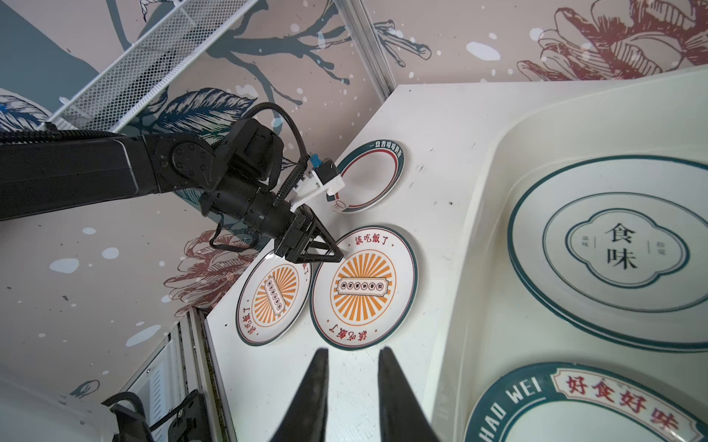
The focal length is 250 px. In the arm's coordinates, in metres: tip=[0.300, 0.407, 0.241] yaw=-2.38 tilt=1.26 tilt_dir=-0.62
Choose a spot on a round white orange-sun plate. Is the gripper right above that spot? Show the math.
Round white orange-sun plate: at (362, 297)
Going straight down, the gripper lands at: (449, 408)
Error right in the picture ≈ -0.108 m
Error up in the picture ≈ 0.142 m
Picture right, in the arm's axes = (cos(yaw), sin(yaw)) = (cos(-2.38), sin(-2.38)) = (-0.724, -0.690)
Picture up, in the arm's axes = (-sin(yaw), cos(yaw)) = (0.690, -0.724)
Move = error right × picture right + error up × picture up = -0.108 × (-0.724, -0.690) + 0.142 × (0.690, -0.724) = (0.176, -0.028) m
Goal = tip + move = (0.300, 0.407) + (0.176, -0.028) = (0.476, 0.379) m
Length of the move = √(0.176² + (-0.028)²) = 0.178 m
Lined up (within 0.02 m)? 0.178 ≥ 0.02, so no
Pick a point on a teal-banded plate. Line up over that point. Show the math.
Teal-banded plate: at (608, 232)
Going straight down, the gripper lands at: (449, 408)
Error right in the picture ≈ 0.177 m
Error up in the picture ≈ 0.125 m
Picture right, in the arm's axes = (cos(yaw), sin(yaw)) = (cos(-2.38), sin(-2.38)) = (-0.724, -0.690)
Picture up, in the arm's axes = (-sin(yaw), cos(yaw)) = (0.690, -0.724)
Move = error right × picture right + error up × picture up = 0.177 × (-0.724, -0.690) + 0.125 × (0.690, -0.724) = (-0.042, -0.213) m
Goal = tip + move = (0.300, 0.407) + (-0.042, -0.213) = (0.258, 0.194) m
Length of the move = √((-0.042)² + (-0.213)²) = 0.217 m
Lined up already (within 0.02 m)? 0.217 ≥ 0.02, so no
